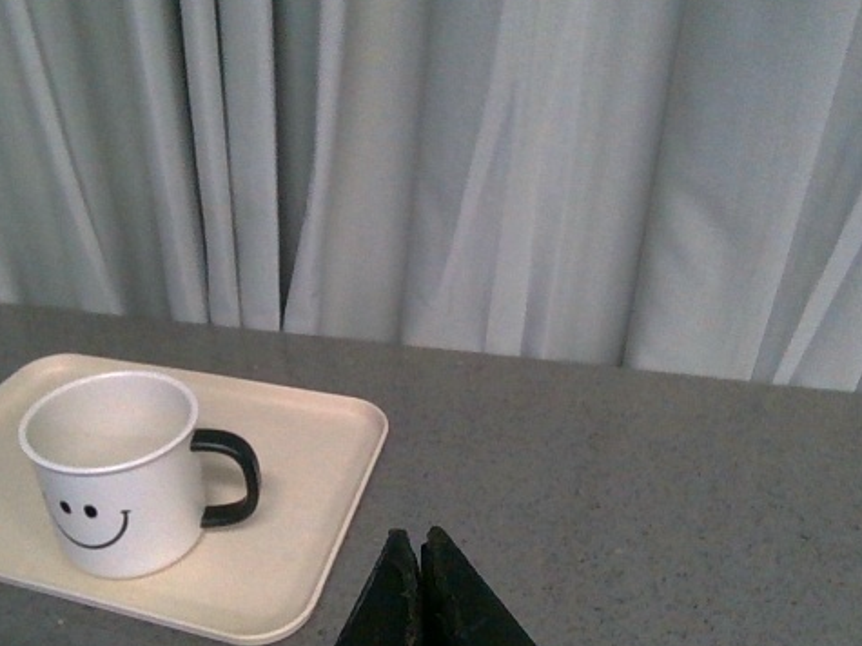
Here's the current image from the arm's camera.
Operator: What's the mug's width (meters)?
Robot: 0.099 metres
